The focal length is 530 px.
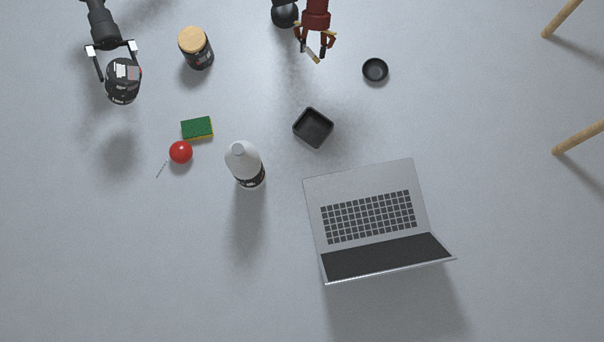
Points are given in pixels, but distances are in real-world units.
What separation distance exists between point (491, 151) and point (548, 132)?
0.184m

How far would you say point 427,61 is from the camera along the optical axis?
5.435ft

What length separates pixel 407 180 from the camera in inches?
61.51

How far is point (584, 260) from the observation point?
1516 mm

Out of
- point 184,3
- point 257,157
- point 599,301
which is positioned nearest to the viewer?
point 257,157

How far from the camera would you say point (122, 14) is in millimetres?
1707

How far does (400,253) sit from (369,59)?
1.994 ft

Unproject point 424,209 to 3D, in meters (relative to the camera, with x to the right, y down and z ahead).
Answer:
(0.355, 0.111, 1.543)

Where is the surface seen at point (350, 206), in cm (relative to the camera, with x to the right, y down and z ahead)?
(14.2, 10.5, 154.7)

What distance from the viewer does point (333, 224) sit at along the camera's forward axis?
5.043 ft

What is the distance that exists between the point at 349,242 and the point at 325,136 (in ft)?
1.045

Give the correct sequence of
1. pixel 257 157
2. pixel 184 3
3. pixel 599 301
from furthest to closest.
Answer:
pixel 184 3 > pixel 599 301 > pixel 257 157

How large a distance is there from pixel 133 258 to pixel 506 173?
44.18 inches

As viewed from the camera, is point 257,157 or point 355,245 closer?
point 257,157

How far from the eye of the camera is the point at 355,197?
61.17 inches

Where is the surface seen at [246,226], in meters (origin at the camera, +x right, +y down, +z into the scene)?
(-0.161, 0.163, 1.551)

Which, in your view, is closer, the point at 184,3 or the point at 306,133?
the point at 306,133

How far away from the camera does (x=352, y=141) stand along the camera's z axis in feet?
5.260

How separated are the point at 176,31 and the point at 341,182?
71.4 cm

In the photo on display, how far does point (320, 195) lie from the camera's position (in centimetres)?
155.6

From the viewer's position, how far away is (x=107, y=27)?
4.659 ft

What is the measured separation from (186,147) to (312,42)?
518mm

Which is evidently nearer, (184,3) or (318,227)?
(318,227)
